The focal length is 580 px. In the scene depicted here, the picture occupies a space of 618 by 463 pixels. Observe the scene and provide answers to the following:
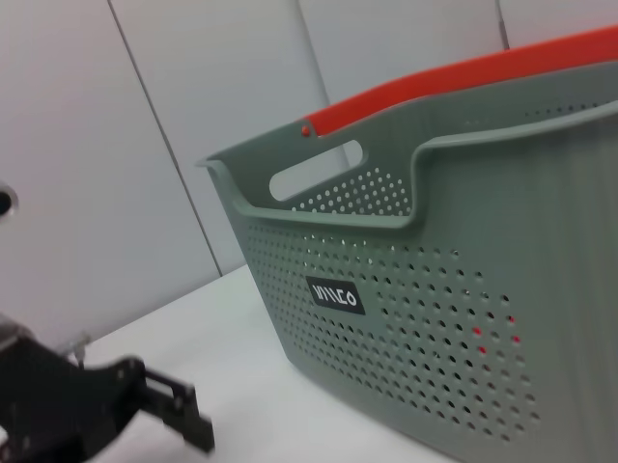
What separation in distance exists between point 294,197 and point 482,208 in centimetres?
31.7

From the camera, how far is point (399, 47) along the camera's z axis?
68.3 cm

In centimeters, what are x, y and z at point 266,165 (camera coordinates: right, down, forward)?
(-4.3, -6.1, 52.3)

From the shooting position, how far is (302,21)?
2.743 ft

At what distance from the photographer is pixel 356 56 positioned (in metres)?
0.767

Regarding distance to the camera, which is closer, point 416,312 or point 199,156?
point 416,312

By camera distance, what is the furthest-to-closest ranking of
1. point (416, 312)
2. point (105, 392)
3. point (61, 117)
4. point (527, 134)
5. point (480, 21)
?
point (61, 117) > point (480, 21) > point (105, 392) > point (416, 312) > point (527, 134)

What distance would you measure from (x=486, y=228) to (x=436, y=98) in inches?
13.28

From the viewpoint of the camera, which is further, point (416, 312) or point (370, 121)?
point (370, 121)

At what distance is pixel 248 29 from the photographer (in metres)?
0.805

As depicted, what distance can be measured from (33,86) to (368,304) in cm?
55.2

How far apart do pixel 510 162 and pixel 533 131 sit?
0.016 m

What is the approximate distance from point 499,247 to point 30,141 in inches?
24.75

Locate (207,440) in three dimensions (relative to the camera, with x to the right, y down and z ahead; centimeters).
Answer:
(-6.9, 13.2, 37.6)

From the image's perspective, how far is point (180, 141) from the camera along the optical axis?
78.4cm

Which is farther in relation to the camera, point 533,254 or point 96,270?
point 96,270

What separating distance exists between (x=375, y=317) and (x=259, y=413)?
0.177m

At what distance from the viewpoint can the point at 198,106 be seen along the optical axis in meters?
0.789

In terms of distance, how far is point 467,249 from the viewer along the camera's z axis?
256mm

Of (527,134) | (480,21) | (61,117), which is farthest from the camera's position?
(61,117)

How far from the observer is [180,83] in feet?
2.537

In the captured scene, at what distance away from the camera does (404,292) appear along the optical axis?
0.305 metres

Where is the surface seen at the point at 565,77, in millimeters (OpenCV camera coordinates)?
(190, -119, 448)
